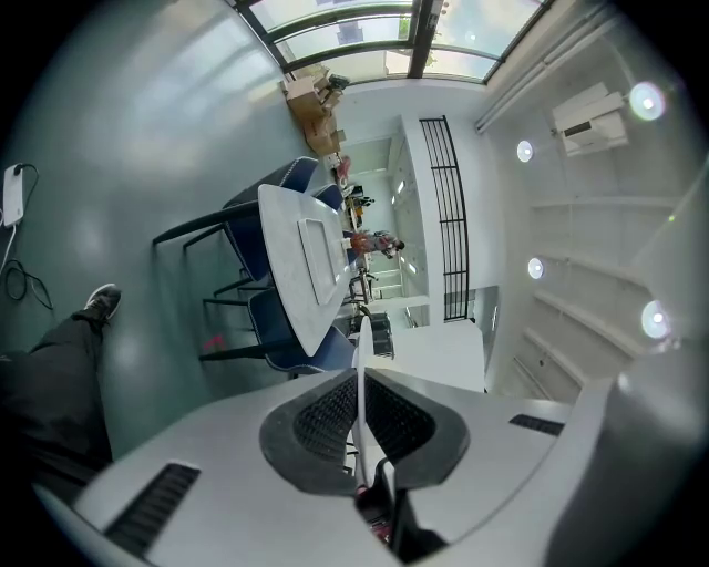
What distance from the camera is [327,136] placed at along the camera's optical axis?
2.745 metres

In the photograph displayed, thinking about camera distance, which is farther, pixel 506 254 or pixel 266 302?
pixel 506 254

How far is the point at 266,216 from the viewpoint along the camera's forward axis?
432 mm

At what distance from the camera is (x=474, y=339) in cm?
373.6

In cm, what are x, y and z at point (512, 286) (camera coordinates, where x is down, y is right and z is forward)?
(4.2, 487.2, 411.9)

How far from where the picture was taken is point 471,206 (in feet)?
12.786

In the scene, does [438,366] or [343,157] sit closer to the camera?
[438,366]

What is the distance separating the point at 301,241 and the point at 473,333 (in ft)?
16.337

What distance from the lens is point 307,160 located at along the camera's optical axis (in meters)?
0.561

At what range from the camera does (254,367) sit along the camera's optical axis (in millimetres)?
1085

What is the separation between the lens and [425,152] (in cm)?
365.6

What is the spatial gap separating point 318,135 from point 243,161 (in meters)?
2.431

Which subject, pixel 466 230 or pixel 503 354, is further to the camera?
pixel 503 354

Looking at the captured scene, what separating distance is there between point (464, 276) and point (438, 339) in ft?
6.676

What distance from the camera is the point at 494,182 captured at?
140.16 inches

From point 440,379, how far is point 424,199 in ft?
14.270

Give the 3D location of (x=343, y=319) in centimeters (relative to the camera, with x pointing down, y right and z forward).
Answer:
(79.9, -29.4, 379.0)
